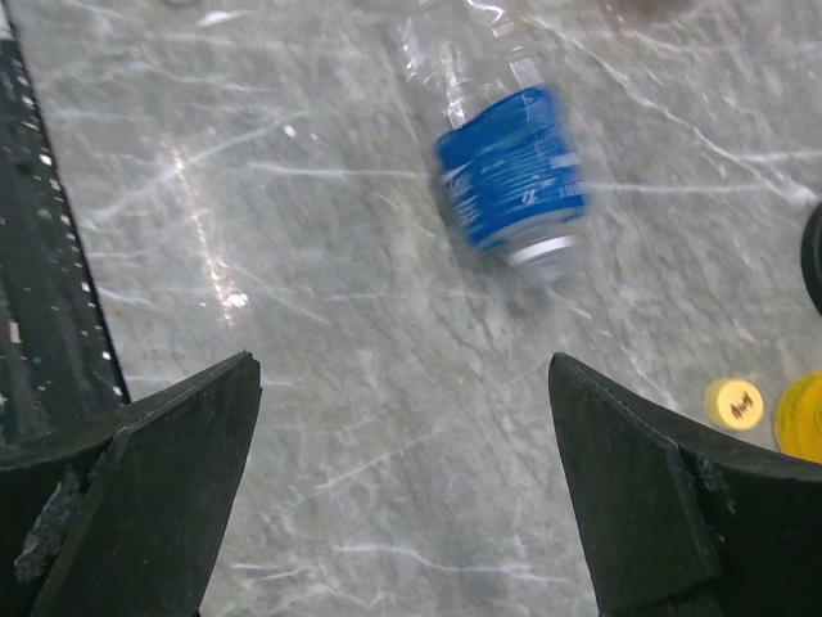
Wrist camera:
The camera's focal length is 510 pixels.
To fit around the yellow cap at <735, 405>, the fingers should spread 0.032 meters.
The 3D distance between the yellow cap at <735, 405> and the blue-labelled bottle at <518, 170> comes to 0.191 meters.
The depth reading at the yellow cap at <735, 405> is 0.294 meters.
